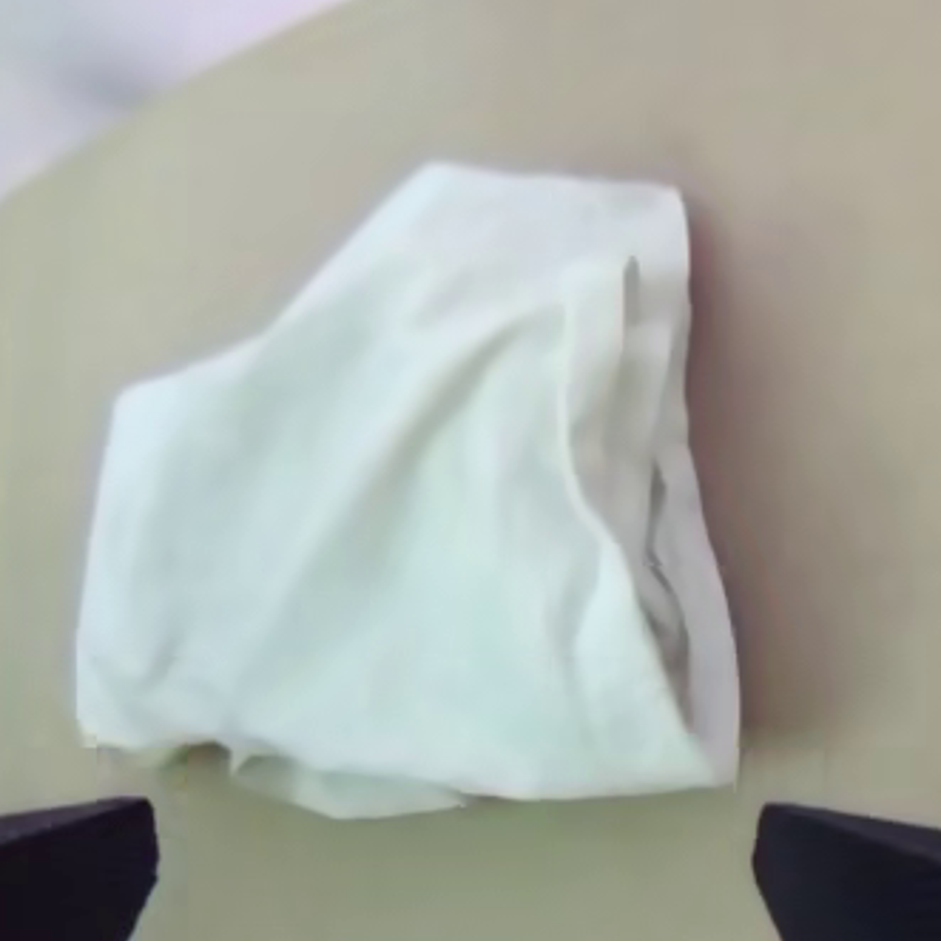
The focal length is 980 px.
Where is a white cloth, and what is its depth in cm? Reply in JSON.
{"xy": [399, 575], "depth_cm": 29.5}
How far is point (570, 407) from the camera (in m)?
0.26
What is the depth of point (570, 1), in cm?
36.4
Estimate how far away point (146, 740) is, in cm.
39.2
